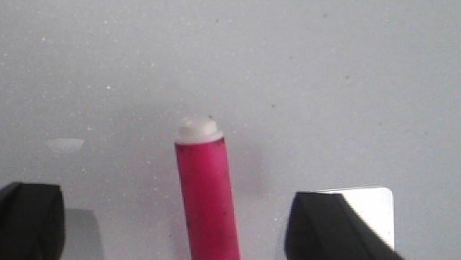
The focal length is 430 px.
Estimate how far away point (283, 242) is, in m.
0.15
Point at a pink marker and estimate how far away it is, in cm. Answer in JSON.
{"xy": [200, 144], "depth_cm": 12.9}
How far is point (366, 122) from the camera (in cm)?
14.5
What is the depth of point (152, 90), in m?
0.14
